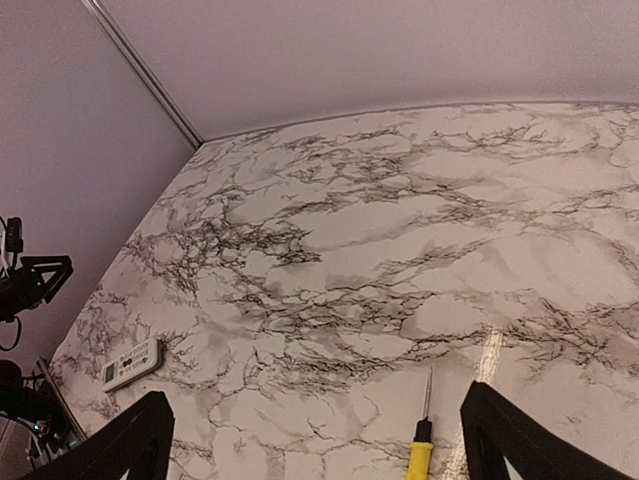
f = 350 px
- If a robot asked for the item further right, in the camera's view, chose wrongly, which did it take, the remote or the yellow handle?
- the remote
- Moving from the remote to the yellow handle, does the horizontal pixel coordinate increase?
- yes
- If the gripper traveled in a straight line from the camera to each object, which trip would be shorter, the yellow handle or the remote?
- the yellow handle
